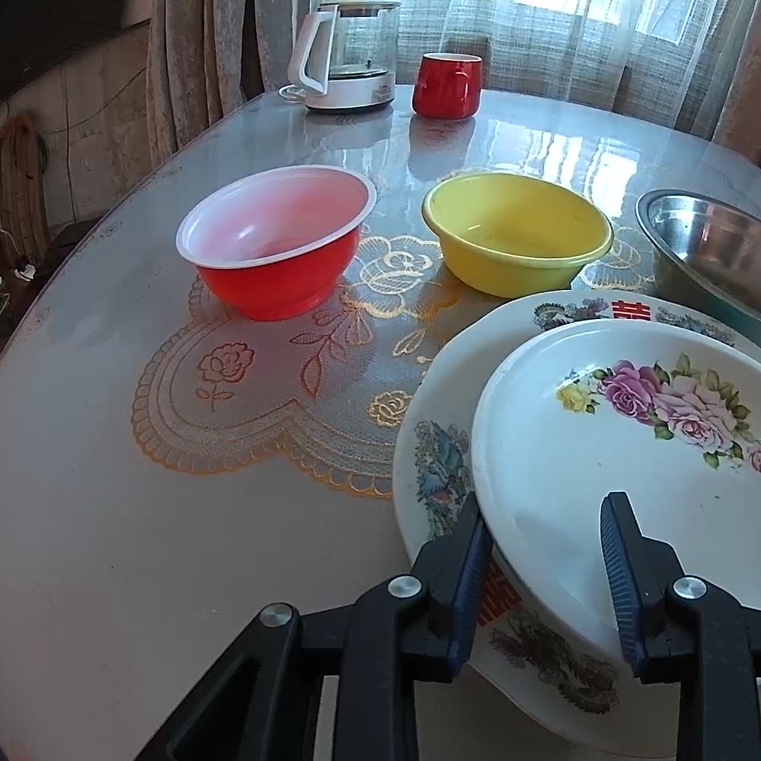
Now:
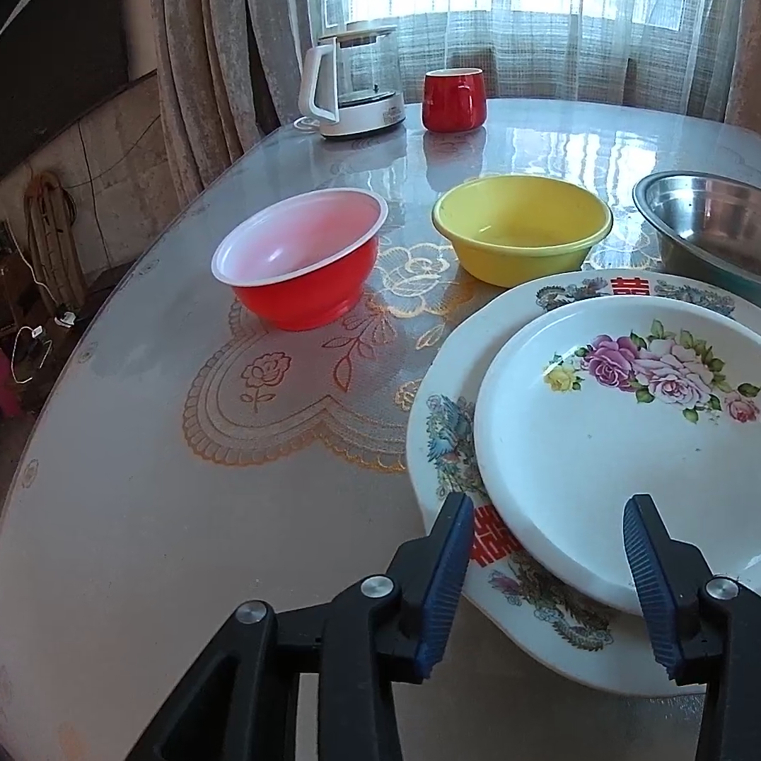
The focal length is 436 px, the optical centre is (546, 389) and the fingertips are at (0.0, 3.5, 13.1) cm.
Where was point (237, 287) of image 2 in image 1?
[202, 267]
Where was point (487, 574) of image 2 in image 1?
[487, 634]
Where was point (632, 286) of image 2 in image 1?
[634, 311]
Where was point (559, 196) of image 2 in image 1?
[557, 203]
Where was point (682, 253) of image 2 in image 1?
[679, 278]
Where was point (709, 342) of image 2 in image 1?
[736, 387]
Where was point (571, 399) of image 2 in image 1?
[584, 421]
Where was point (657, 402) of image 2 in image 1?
[676, 441]
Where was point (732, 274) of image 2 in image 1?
[730, 305]
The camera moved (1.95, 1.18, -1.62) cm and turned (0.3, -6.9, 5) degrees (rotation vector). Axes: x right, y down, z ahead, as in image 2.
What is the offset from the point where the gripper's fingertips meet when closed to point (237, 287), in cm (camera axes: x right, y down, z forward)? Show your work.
Same point in image 1: (202, 267)
Lens distortion: too large to triangulate
Estimated depth ≈ 18.4 cm
Right of the camera ≈ -16.4 cm
Down from the camera ≈ -5.4 cm
From the fingertips = (right, down, depth) - fingertips = (-16.4, -5.4, 18.4) - (0.0, 3.5, 13.1) = (-16.4, -8.9, 5.3) cm
Between the fingers? no
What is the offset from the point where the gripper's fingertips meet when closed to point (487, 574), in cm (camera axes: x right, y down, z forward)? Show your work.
Same point in image 1: (487, 634)
Lens distortion: significant, but it mostly cancels in the depth
Corrected for the turn = (487, 634) rotated by (-0.3, 6.9, -5) degrees = (561, 637)
Disparity in x = 561 - 487 = 74 px
Pixels from centre = 561 - 546 = 15 px
Depth = (focal length × move right - pixels from centre × move ahead) / disparity = (436 × 1.95 - 15 × (-1.62)) / 74 = (850.2 - (-24.3)) / 74 = 874.5 / 74 = 11.8 cm
Right of the camera ≈ -1.7 cm
Down from the camera ≈ 5.4 cm
From the fingertips = (right, down, depth) - fingertips = (-1.7, 5.4, 11.8) - (0.0, 3.5, 13.1) = (-1.7, 1.9, -1.3) cm
Between the fingers? maybe
